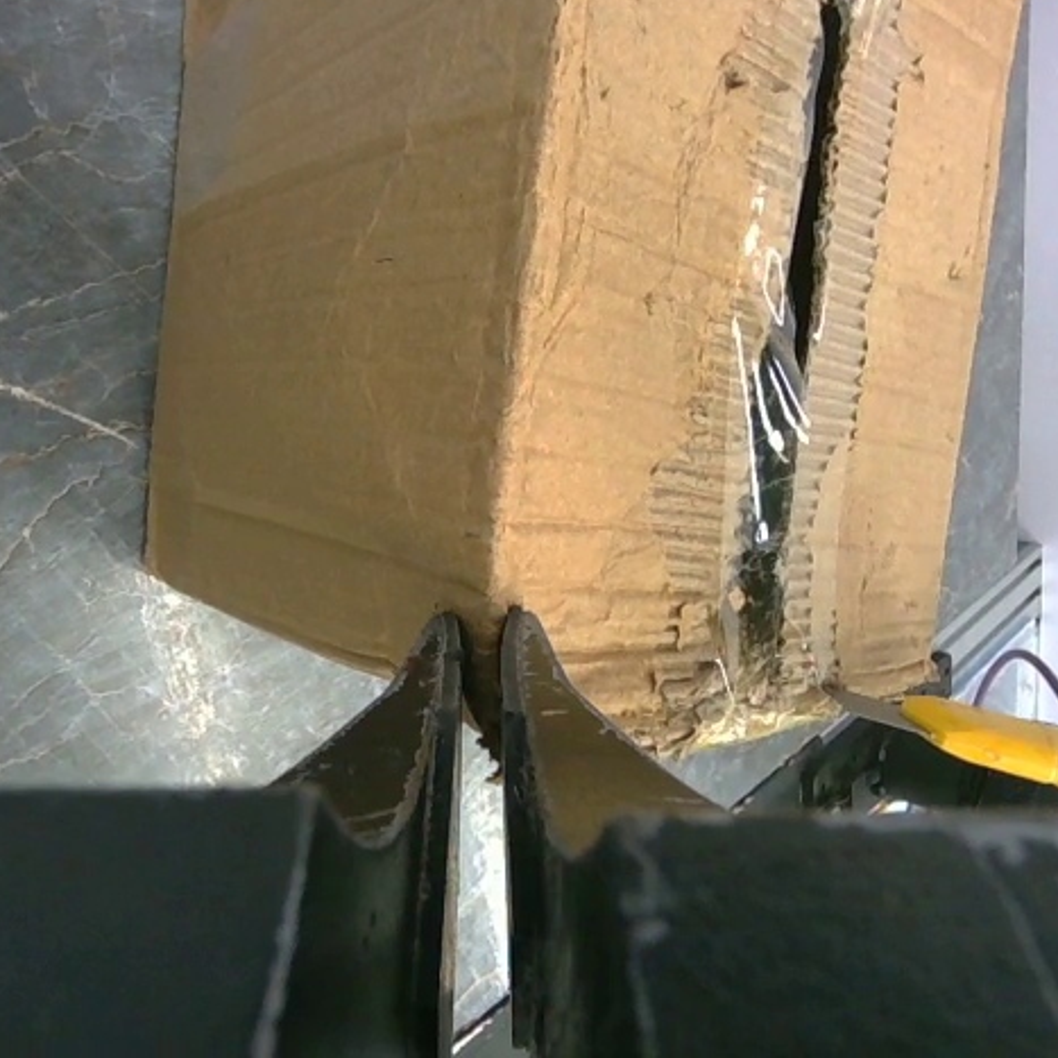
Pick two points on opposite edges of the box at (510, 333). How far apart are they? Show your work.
Physical size ≈ 22.0 cm
Edges: (166, 306), (968, 370)
Size in the image = √((968 − 166)² + (370 − 306)²) = 805 px
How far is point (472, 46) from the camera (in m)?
0.145
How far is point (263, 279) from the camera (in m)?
0.207
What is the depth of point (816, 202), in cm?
17.9
